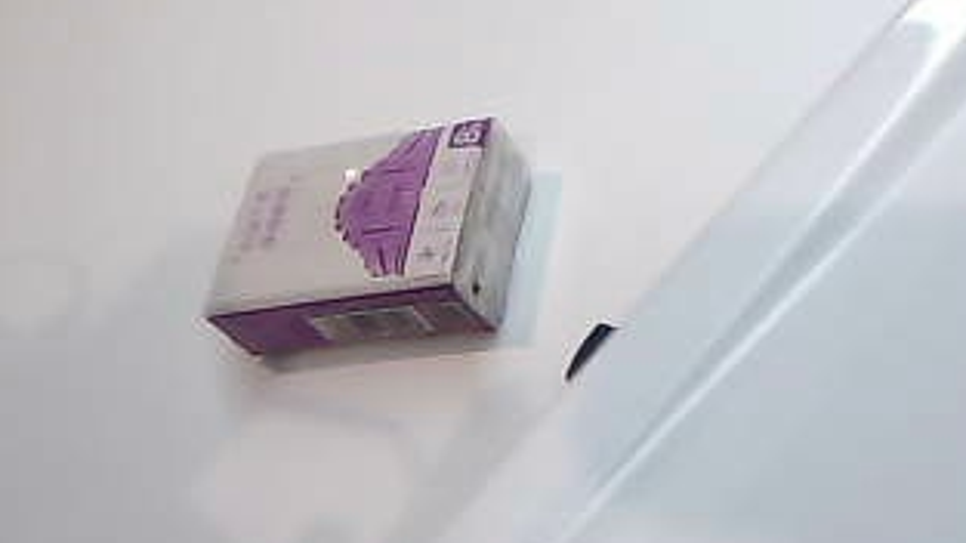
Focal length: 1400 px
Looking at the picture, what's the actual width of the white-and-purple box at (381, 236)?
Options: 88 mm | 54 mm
54 mm
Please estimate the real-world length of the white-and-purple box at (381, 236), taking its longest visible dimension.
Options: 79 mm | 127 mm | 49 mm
79 mm
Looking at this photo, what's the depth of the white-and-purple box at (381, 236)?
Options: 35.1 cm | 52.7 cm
35.1 cm
